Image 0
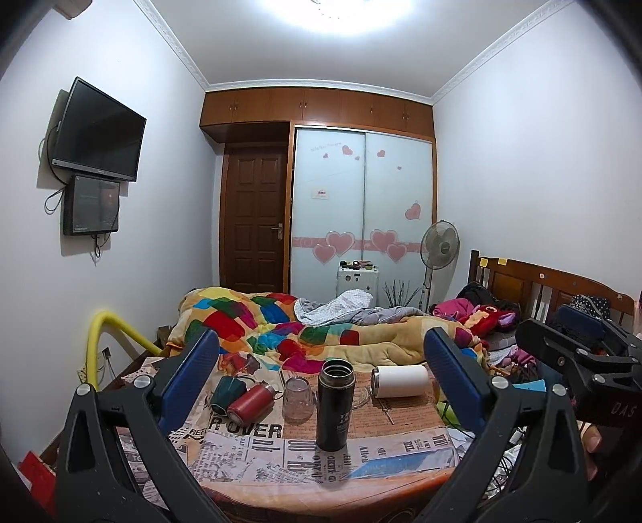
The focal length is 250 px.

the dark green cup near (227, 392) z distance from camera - 0.47 meters
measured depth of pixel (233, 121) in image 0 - 2.15 meters
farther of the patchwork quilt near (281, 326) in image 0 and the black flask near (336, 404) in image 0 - the patchwork quilt
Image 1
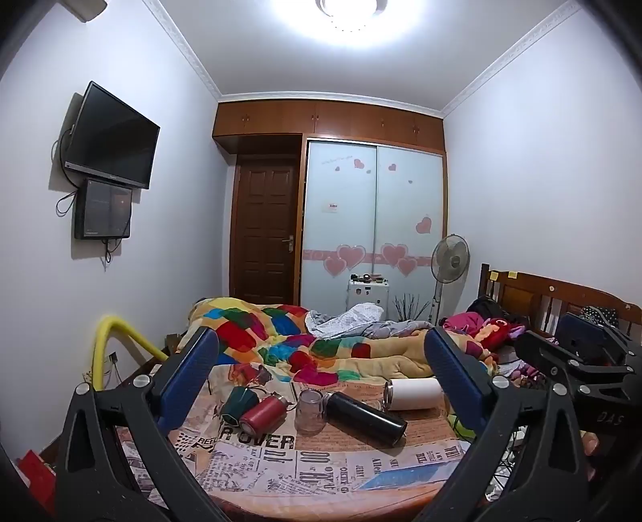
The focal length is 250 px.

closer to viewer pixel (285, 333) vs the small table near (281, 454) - the small table near (281, 454)
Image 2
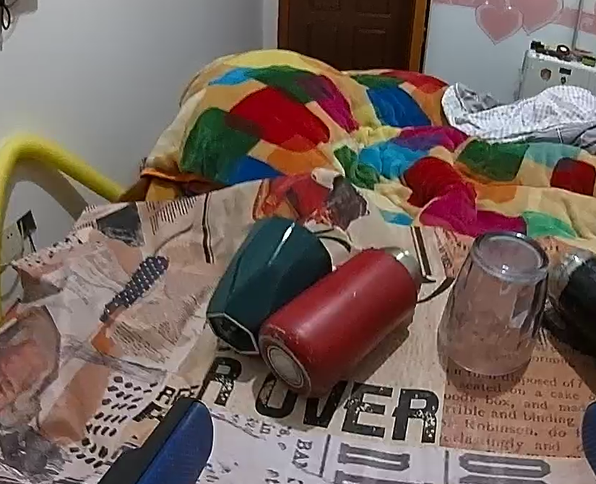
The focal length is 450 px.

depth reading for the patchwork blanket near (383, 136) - 0.87 meters
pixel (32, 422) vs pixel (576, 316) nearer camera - pixel (576, 316)
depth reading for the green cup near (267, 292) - 0.29 meters
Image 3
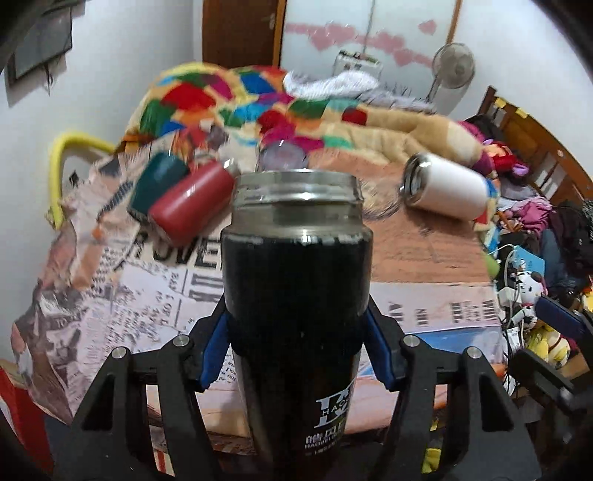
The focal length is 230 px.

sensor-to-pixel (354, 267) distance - 0.08 meters
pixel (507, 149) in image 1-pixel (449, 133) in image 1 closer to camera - pixel (507, 149) in image 1
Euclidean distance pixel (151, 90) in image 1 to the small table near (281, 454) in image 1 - 1.98 meters
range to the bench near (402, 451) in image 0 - 0.37 meters
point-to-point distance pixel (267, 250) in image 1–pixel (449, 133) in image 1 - 2.54 meters
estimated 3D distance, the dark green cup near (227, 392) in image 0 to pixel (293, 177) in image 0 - 2.14 meters
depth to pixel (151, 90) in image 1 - 1.06 meters
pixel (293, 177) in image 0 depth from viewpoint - 2.30 meters
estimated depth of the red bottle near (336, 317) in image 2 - 0.27 meters
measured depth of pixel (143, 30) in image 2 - 1.54 meters
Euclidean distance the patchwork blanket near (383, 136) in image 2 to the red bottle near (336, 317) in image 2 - 0.67 meters
